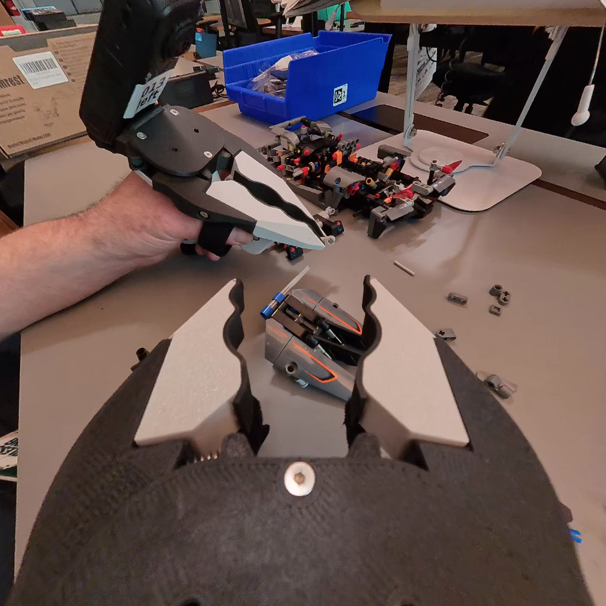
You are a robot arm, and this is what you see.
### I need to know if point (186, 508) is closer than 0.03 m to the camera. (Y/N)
N

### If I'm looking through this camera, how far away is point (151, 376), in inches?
Its depth is about 2.9 in.

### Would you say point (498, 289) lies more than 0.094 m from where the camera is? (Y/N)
Y

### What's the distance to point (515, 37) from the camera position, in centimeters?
Point (515, 37) sits about 133.2 cm away.

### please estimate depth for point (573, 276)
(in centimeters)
23.6 cm from the camera.

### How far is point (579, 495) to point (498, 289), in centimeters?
I'd say 14.8 cm.

